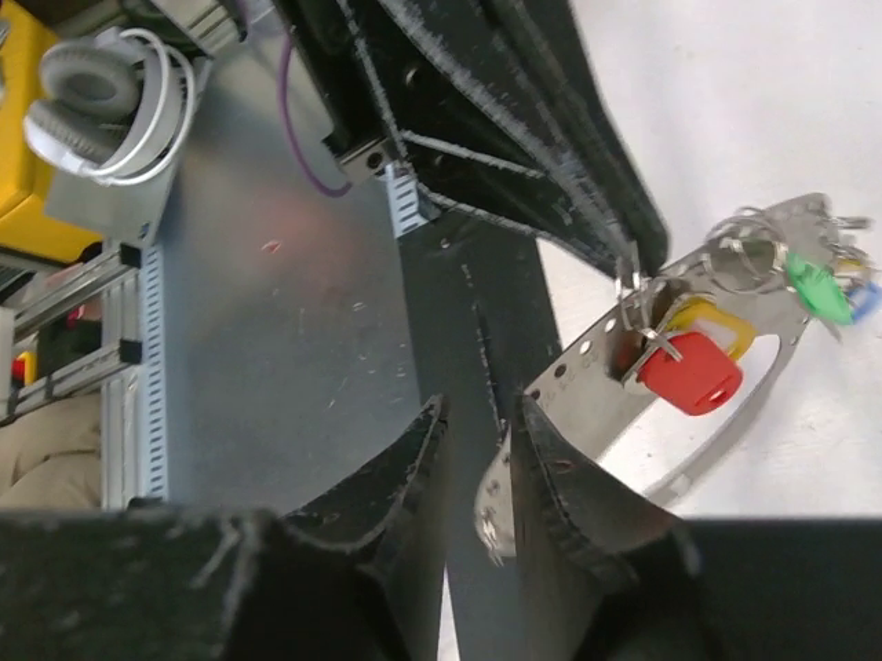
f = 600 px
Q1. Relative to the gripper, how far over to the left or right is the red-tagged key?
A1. right by 5.8 centimeters

